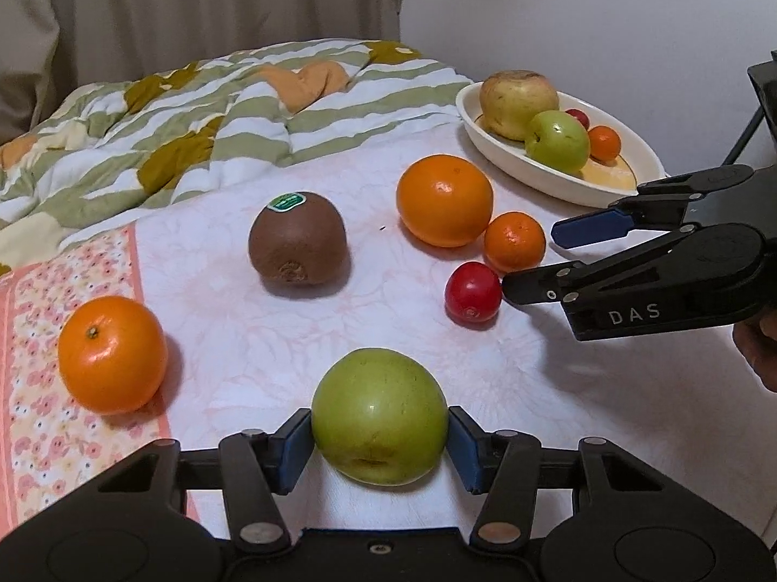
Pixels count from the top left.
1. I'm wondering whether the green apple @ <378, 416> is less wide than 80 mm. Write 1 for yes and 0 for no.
1
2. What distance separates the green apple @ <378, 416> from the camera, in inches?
About 4.9 in
